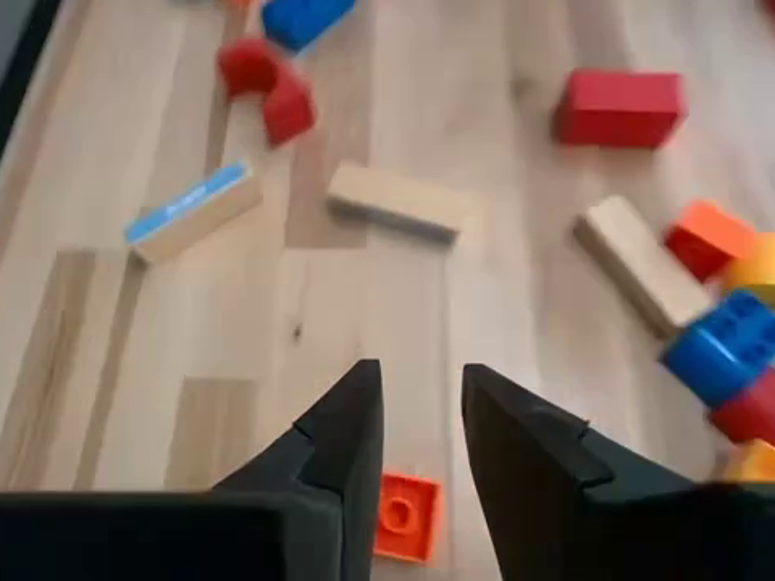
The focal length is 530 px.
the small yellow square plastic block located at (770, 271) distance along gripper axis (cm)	14.2
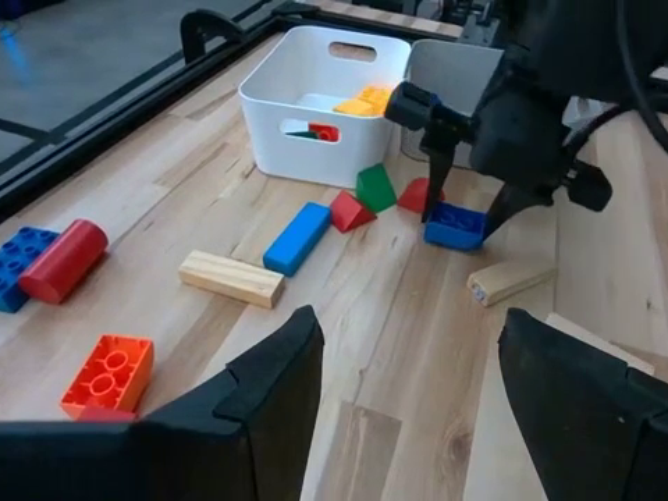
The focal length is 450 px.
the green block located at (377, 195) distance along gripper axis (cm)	31.6
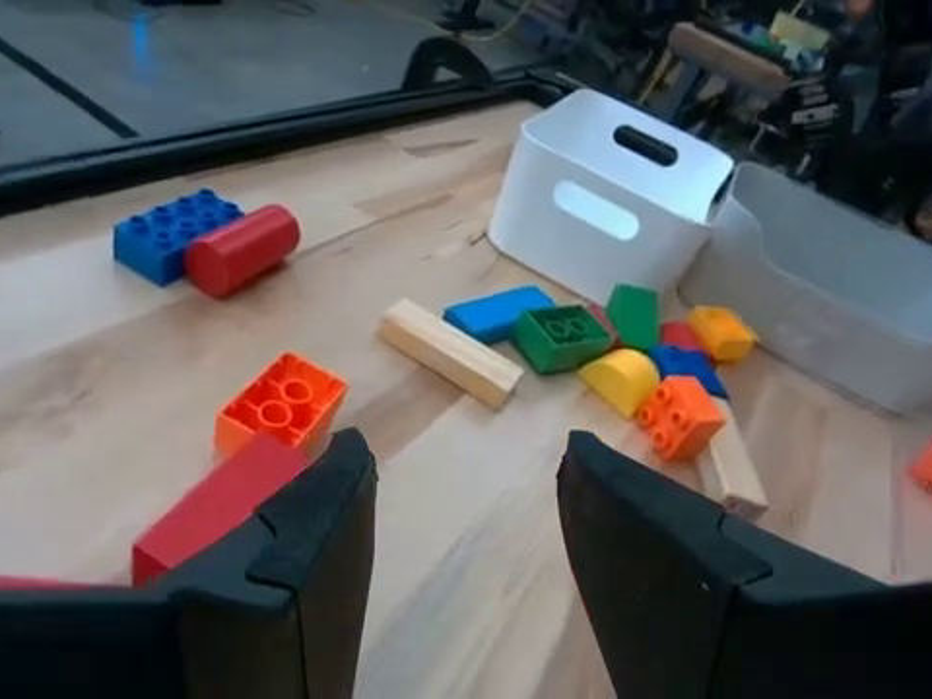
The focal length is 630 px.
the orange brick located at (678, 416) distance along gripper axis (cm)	19.6
